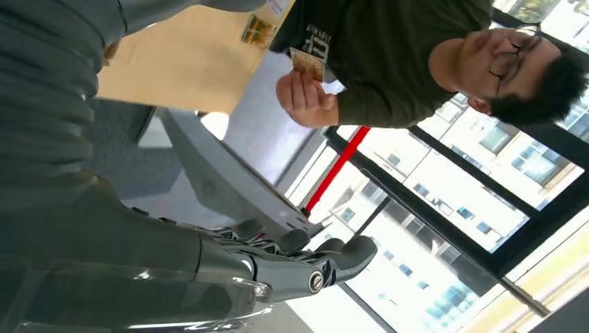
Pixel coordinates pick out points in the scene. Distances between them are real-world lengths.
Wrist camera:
How far is the spot at (243, 204) located from the spot at (425, 66)? -> roughly 0.86 meters
How far is the spot at (360, 46) from me, looking through this camera? -> roughly 0.81 meters
Quick check: how far is the spot at (366, 66) from the spot at (433, 44)? -> roughly 0.17 meters
Tell me the distance from the viewpoint to the spot at (433, 44). -> roughly 0.75 meters
From the camera, how far is the spot at (366, 66)? -> roughly 0.82 meters
